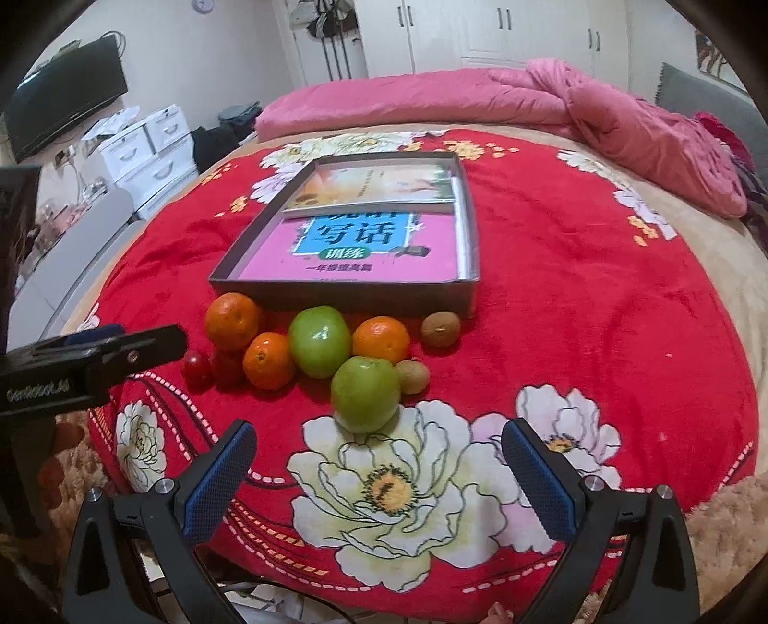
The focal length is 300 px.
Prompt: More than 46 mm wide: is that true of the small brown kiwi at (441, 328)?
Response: no

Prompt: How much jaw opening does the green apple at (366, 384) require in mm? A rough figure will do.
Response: 38

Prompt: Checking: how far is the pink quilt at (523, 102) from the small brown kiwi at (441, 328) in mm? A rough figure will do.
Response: 753

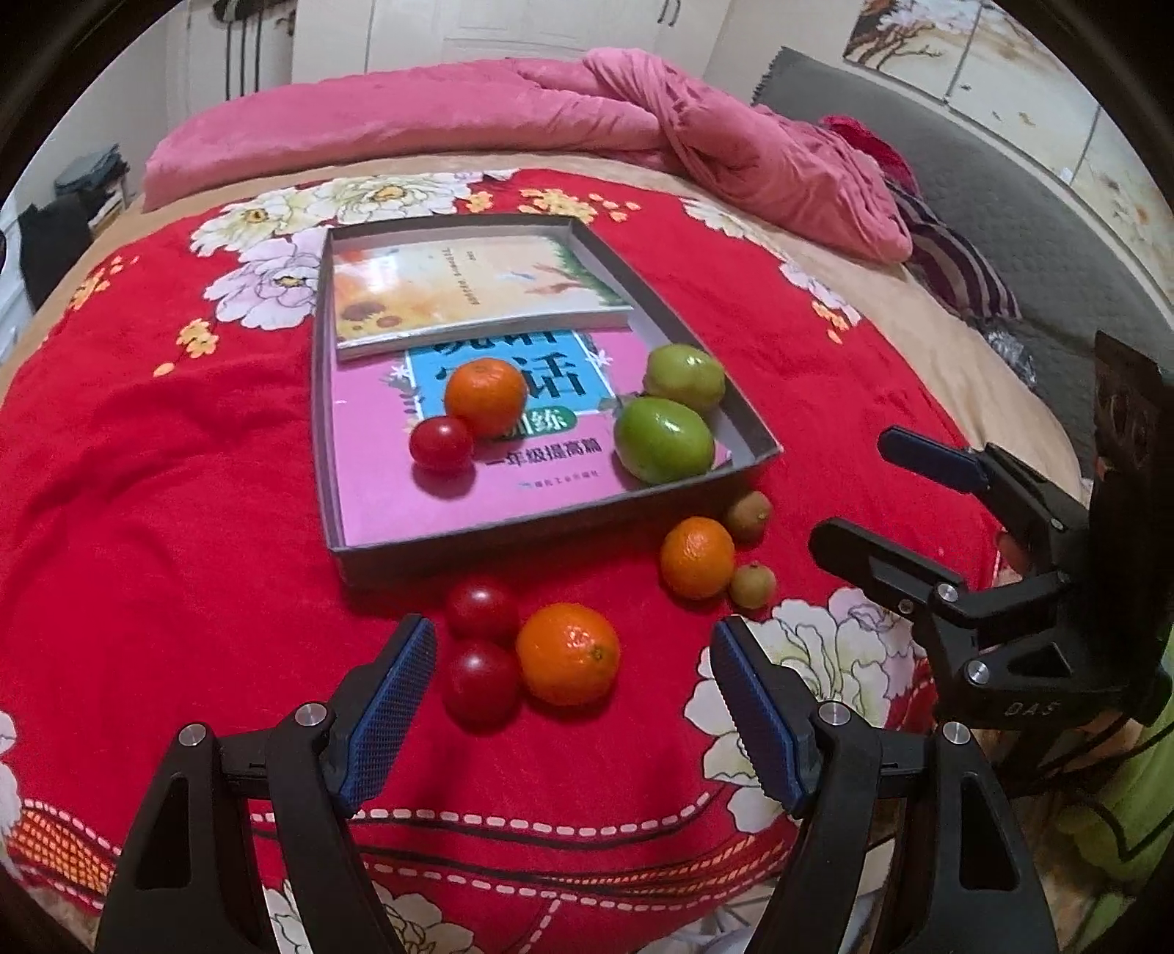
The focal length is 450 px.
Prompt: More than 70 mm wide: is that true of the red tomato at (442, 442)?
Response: no

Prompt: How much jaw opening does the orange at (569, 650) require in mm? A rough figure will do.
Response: 37

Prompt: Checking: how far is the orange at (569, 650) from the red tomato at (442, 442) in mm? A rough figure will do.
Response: 102

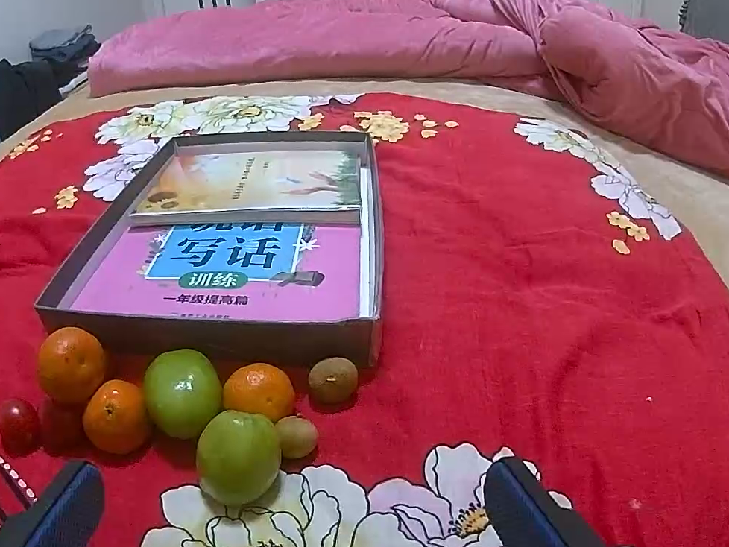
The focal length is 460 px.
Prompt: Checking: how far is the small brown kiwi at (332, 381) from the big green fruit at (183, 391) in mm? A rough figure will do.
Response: 78

